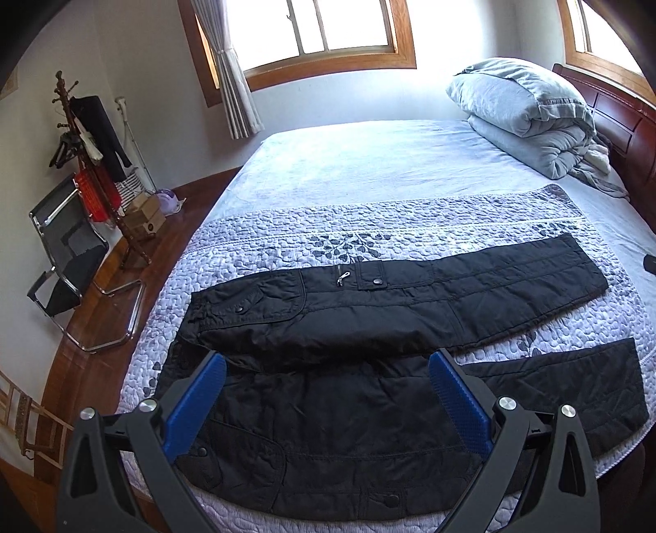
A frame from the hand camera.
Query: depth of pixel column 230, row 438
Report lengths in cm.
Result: 29.5 cm.
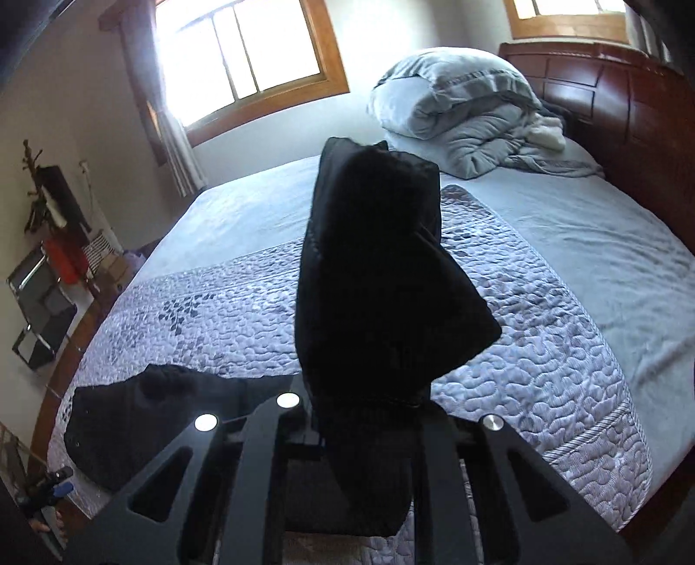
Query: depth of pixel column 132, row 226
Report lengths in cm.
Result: 203.4 cm.
